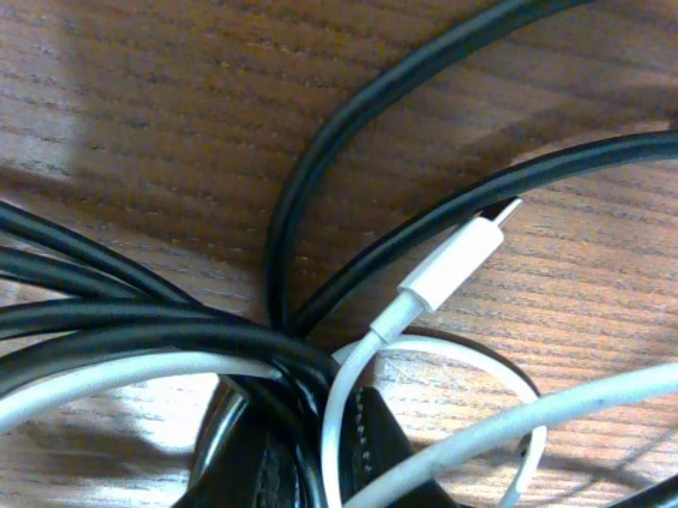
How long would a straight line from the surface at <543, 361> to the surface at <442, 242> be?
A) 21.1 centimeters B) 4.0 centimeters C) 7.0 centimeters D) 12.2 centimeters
B) 4.0 centimeters
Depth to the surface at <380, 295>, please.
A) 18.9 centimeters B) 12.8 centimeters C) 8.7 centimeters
C) 8.7 centimeters
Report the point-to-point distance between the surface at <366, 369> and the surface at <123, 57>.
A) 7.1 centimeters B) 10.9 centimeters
A) 7.1 centimeters
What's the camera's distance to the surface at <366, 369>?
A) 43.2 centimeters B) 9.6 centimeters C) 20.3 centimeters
B) 9.6 centimeters
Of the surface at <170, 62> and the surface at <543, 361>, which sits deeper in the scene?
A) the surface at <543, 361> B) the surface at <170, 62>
A) the surface at <543, 361>
